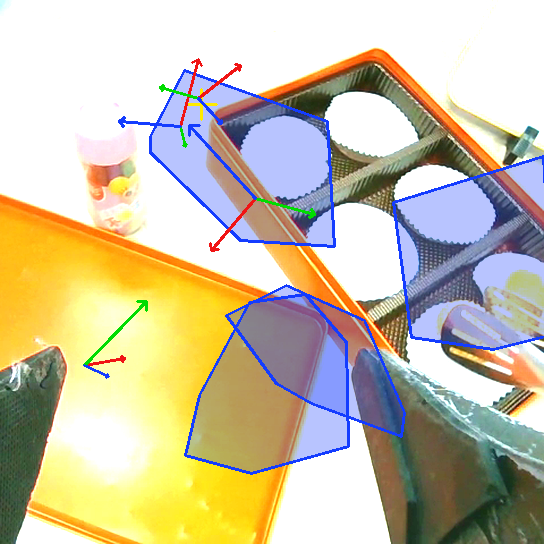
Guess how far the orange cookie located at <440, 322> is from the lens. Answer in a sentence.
That's 35.2 cm.

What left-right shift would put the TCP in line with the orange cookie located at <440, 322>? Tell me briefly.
Should be 14.9 cm right.

